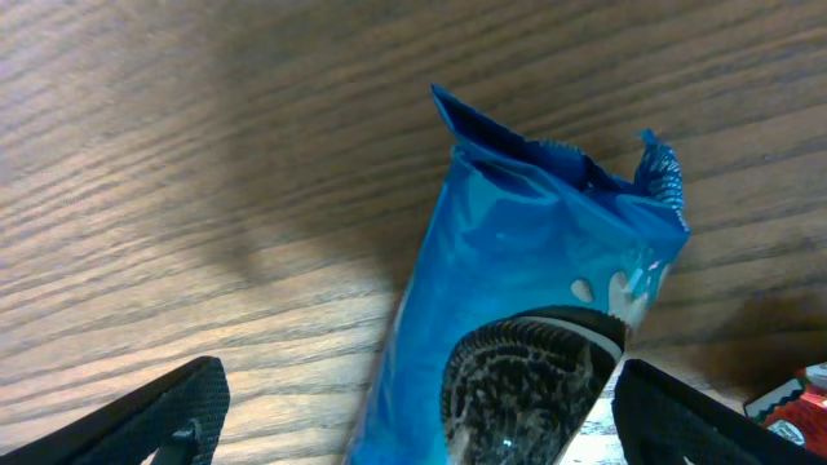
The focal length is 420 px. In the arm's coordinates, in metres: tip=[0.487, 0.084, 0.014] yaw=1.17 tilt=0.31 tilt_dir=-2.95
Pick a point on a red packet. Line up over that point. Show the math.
Red packet: at (791, 411)
Where the gripper would land: (413, 381)
Error right in the picture ≈ 0.082 m
Error up in the picture ≈ -0.004 m
Picture right, in the arm's axes = (cos(yaw), sin(yaw)) = (cos(1.17), sin(1.17)) = (0.390, 0.921)
Picture up, in the arm's axes = (-sin(yaw), cos(yaw)) = (-0.921, 0.390)
Move = error right × picture right + error up × picture up = 0.082 × (0.390, 0.921) + (-0.004) × (-0.921, 0.390) = (0.036, 0.074) m
Target = tip + move = (0.487, 0.084) + (0.036, 0.074) = (0.523, 0.158) m
Distance to move = √(0.036² + 0.074²) = 0.082 m
Lined up already (within 0.02 m)? 0.082 ≥ 0.02, so no
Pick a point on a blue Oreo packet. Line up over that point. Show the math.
Blue Oreo packet: at (552, 234)
Where the gripper would land: (413, 381)
Error right in the picture ≈ 0.025 m
Error up in the picture ≈ 0.039 m
Picture right, in the arm's axes = (cos(yaw), sin(yaw)) = (cos(1.17), sin(1.17)) = (0.390, 0.921)
Picture up, in the arm's axes = (-sin(yaw), cos(yaw)) = (-0.921, 0.390)
Move = error right × picture right + error up × picture up = 0.025 × (0.390, 0.921) + 0.039 × (-0.921, 0.390) = (-0.026, 0.038) m
Target = tip + move = (0.487, 0.084) + (-0.026, 0.038) = (0.461, 0.122) m
Distance to move = √((-0.026)² + 0.038²) = 0.046 m
Lined up already (within 0.02 m)? 0.046 ≥ 0.02, so no
